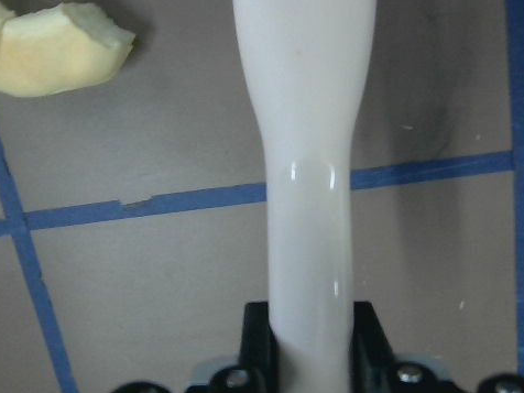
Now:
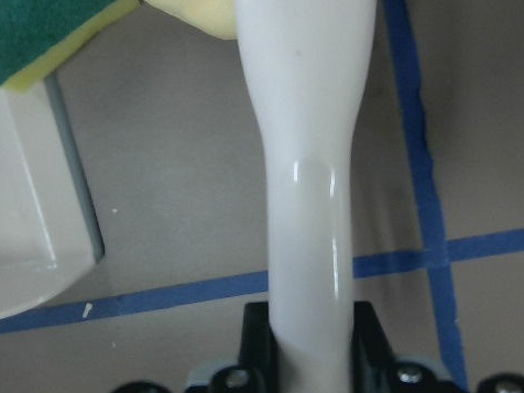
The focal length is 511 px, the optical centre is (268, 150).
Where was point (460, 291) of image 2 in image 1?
[42, 254]
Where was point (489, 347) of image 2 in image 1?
[73, 301]
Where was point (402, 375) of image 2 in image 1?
on the gripper
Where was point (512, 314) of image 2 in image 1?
[86, 275]
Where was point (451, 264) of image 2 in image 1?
[32, 232]
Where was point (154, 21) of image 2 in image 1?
out of view
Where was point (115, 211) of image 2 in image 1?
out of view
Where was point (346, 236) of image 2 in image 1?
moved
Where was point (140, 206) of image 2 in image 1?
out of view
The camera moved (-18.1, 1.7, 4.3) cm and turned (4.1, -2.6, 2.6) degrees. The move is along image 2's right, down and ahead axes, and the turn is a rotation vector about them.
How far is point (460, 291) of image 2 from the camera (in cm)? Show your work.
In image 1: (42, 254)
Lens distortion: small
Without the rotation = (42, 254) rotated by (-4.1, 2.6, -2.6) degrees = (71, 300)
Disparity in x = 71 - 460 = -389 px
Pixels from centre = 71 - 268 = -197 px
Depth = (focal length × move right - pixels from centre × move ahead) / disparity = (511 × (-18.1) - (-197) × 4.3) / (-389) = (-9249.1 - (-847.1)) / (-389) = -8402 / (-389) = 21.6 cm
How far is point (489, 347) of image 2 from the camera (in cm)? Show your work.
In image 1: (73, 301)
Lens distortion: small
Without the rotation = (73, 301) rotated by (-4.1, 2.6, -2.6) degrees = (103, 347)
Disparity in x = 103 - 489 = -386 px
Pixels from centre = 103 - 268 = -165 px
Depth = (focal length × move right - pixels from centre × move ahead) / disparity = (511 × (-18.1) - (-165) × 4.3) / (-386) = (-9249.1 - (-709.5)) / (-386) = -8539.6 / (-386) = 22.1 cm
